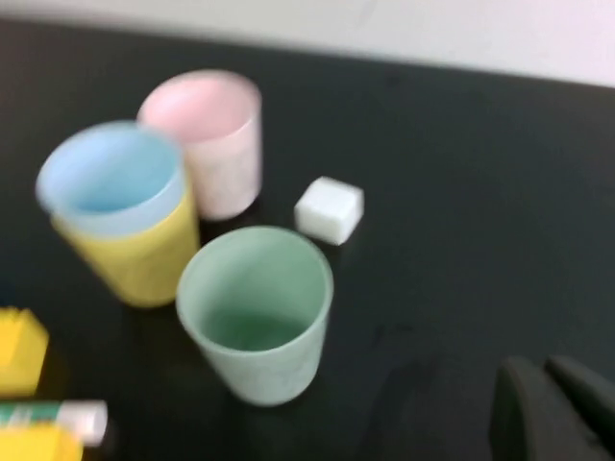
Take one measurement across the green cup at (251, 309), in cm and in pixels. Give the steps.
True span ≈ 9.7 cm
Opposite edges: (235, 393), (268, 227)
Span in the image = √((268 - 235)² + (393 - 227)²) = 169 px
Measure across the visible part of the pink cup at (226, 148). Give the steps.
True span ≈ 10.2 cm
Opposite edges: (179, 75), (257, 195)
Span in the image = √((257 - 179)² + (195 - 75)²) = 143 px
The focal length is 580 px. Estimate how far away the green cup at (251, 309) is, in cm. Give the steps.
Depth = focal length · true span / span in the image = 580 · 9.7 / 169 = 33.3 cm
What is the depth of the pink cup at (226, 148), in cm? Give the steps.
Depth = focal length · true span / span in the image = 580 · 10.2 / 143 = 41.4 cm
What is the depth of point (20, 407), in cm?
33.8
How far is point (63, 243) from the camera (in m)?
0.432
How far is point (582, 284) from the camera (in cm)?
38.1
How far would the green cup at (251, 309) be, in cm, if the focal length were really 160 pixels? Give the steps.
Depth = focal length · true span / span in the image = 160 · 9.7 / 169 = 9.2 cm
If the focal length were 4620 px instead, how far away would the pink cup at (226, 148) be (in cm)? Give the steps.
Depth = focal length · true span / span in the image = 4620 · 10.2 / 143 = 329.5 cm
